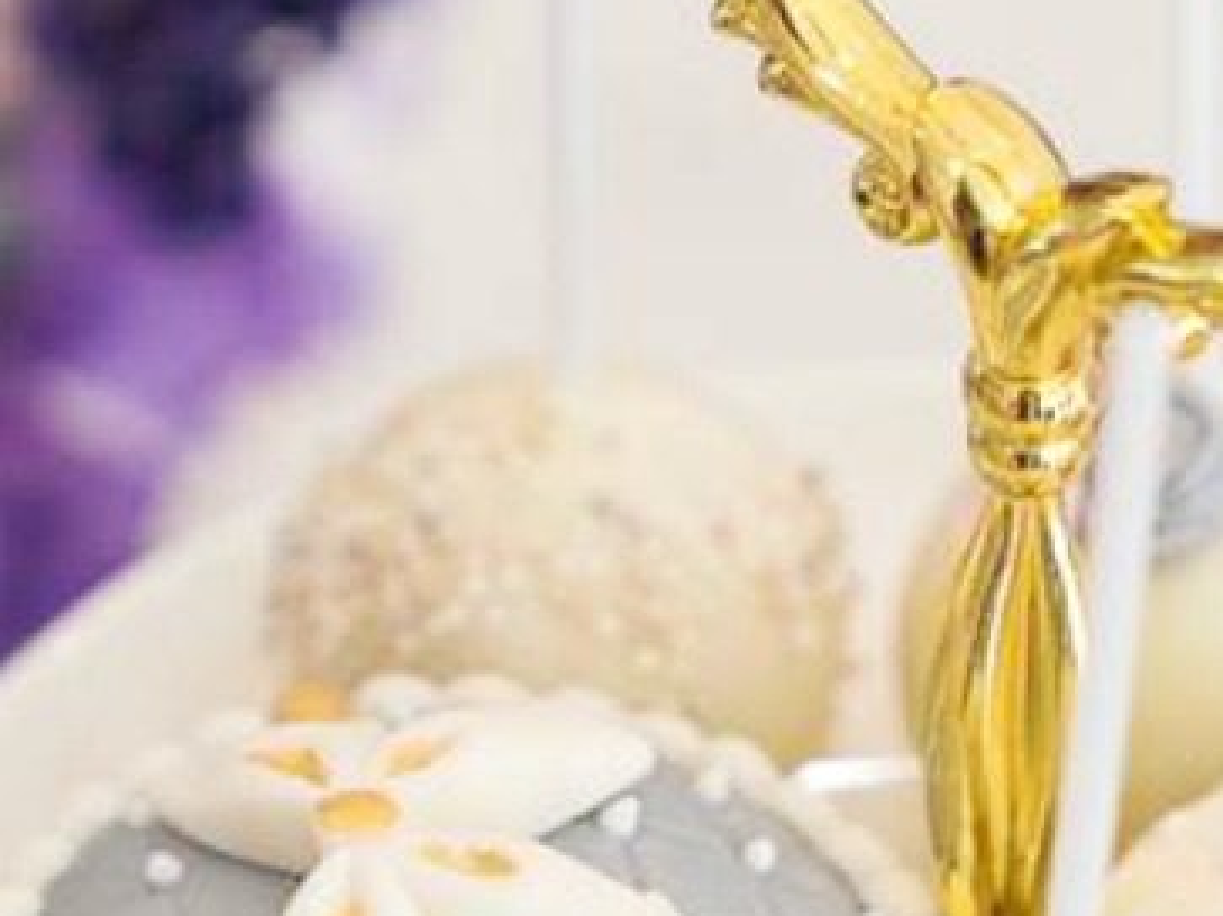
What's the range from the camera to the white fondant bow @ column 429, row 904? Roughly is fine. 0.47 m
